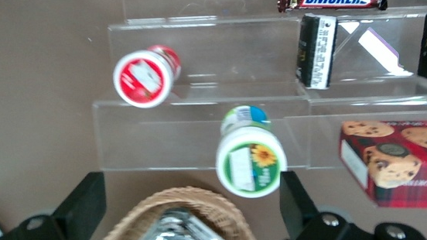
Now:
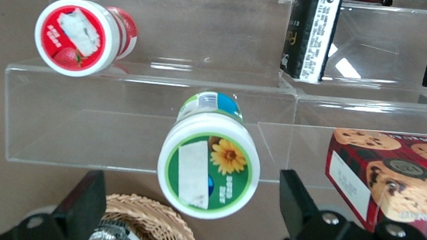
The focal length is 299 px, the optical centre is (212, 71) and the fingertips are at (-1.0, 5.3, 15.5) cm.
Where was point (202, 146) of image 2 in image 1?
[245, 151]
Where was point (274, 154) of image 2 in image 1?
[298, 146]
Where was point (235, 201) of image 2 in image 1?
[271, 184]
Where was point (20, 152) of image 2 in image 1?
[109, 164]
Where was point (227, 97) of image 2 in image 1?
[257, 108]
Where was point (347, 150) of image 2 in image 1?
[351, 139]
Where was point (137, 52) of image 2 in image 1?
[182, 76]
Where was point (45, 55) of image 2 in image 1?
[123, 95]
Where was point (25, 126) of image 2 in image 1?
[111, 144]
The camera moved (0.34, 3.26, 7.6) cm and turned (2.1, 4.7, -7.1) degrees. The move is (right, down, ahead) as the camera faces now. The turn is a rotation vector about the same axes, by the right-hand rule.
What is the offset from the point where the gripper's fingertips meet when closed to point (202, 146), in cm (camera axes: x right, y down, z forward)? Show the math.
In image 1: (245, 151)
Lens distortion: small
Corrected for the turn = (245, 151) rotated by (-2.1, -4.7, 7.1) degrees = (210, 164)
Shift in y = 164 - 146 = 18 px
Pixels from centre = 164 - 71 = 93 px
Depth = (focal length × move down - pixels from centre × move ahead) / shift = (299 × 3.26 - 93 × 7.6) / 18 = (974.74 - 706.8) / 18 = 267.94 / 18 = 14.9 cm
Right of the camera = (x - centre x) × depth / focal length = (202 - 212) × 14.9 / 299 = -0.5 cm
Down from the camera = (y - centre y) × depth / focal length = (146 - 71) × 14.9 / 299 = 3.7 cm
Offset = (right, down, depth) - fingertips = (-0.5, 3.7, 14.9) - (-1.0, 5.3, 15.5) = (0.5, -1.6, -0.6) cm
Would the fingertips close on that exact spot? maybe
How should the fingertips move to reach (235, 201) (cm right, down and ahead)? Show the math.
In image 1: (271, 184)
Lens distortion: small
Corrected for the turn = (271, 184) rotated by (-2.1, -4.7, 7.1) degrees = (232, 200)
Shift in x = 232 - 235 = -3 px, too small to triangulate
Depth ≈ 15.7 cm
Right of the camera = (x - centre x) × depth / focal length = (235 - 212) × 15.7 / 299 = 1.2 cm
Down from the camera = (y - centre y) × depth / focal length = (201 - 71) × 15.7 / 299 = 6.8 cm
Offset = (right, down, depth) - fingertips = (1.2, 6.8, 15.7) - (-1.0, 5.3, 15.5) = (2.2, 1.5, 0.2) cm
Would the fingertips close on that exact spot? maybe
